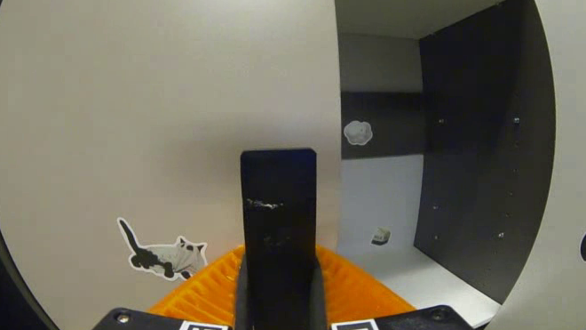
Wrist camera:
| distant one of the surface at <367, 22>, the surface at <348, 199> | The surface at <348, 199> |
| distance camera to the surface at <280, 47> | 13 cm |
| proximity winner the surface at <488, 55> vs the surface at <375, 153> | The surface at <488, 55> |
| closest to lens, the surface at <361, 201> or the surface at <270, 318> | The surface at <270, 318> |
| d(the surface at <348, 199>, the surface at <367, 22>) | 31 cm |
| the surface at <280, 47>–the surface at <488, 55> distance | 29 cm |
| distance the surface at <270, 318> to the surface at <361, 201> | 36 cm |
